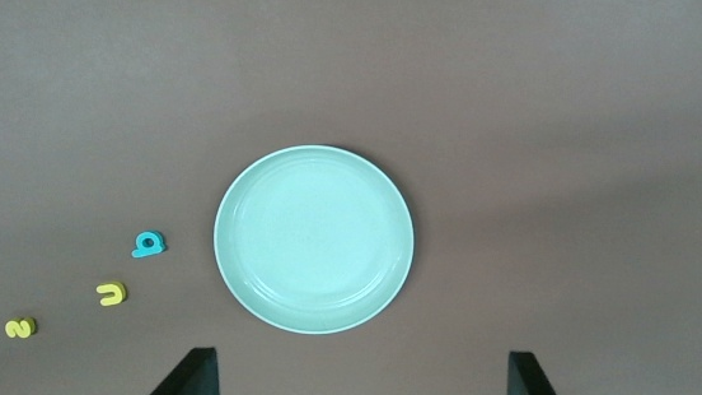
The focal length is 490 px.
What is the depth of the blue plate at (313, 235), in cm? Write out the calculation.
True size: about 19.8 cm
Opposite edges: (214, 239), (412, 239)
Size in the image = 412 - 214 = 198 px
Distance = focal length * true size / size in the image = 490 * 19.8 / 198 = 49.0 cm
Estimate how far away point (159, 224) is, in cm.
50.6
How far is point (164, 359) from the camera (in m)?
0.539
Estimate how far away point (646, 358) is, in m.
0.567
